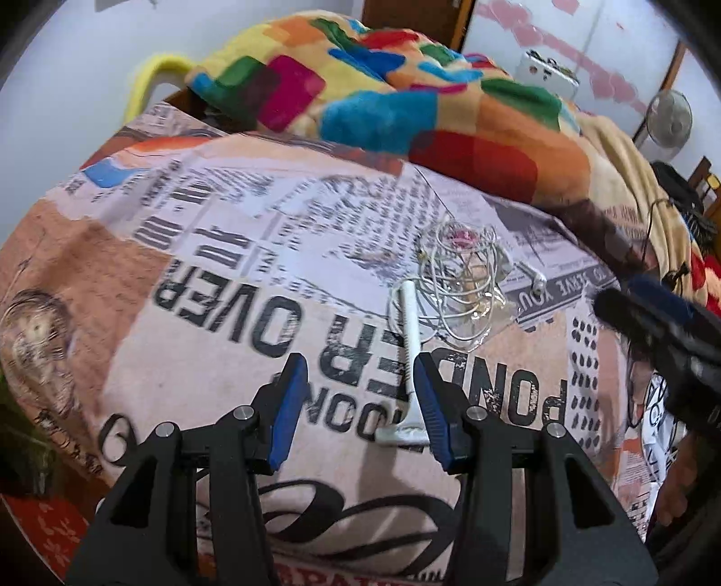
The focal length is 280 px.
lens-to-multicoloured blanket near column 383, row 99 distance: 31.4 centimeters.
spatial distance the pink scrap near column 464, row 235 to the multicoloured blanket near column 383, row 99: 24.0 centimeters.
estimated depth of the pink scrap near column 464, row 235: 22.4 centimeters.
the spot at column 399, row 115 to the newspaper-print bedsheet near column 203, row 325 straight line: 33.1 centimeters.
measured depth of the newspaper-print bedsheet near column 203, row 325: 16.2 centimeters.
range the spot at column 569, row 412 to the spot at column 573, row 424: 1.1 centimeters.
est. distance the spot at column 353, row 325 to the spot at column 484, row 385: 9.5 centimeters.
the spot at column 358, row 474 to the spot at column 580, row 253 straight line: 31.4 centimeters.
